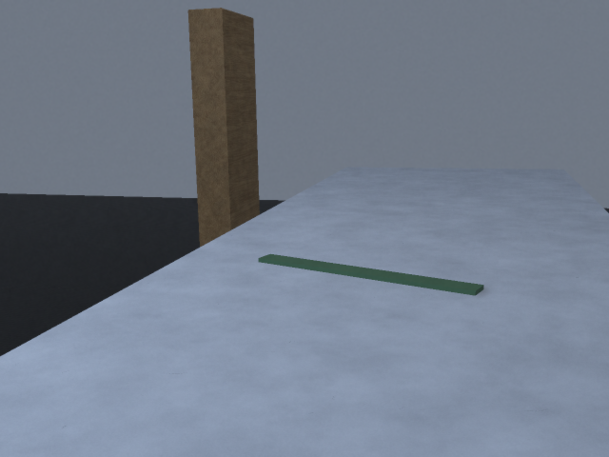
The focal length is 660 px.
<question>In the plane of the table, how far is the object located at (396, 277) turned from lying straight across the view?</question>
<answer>approximately 33 degrees</answer>
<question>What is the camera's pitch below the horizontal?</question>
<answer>approximately 11 degrees</answer>
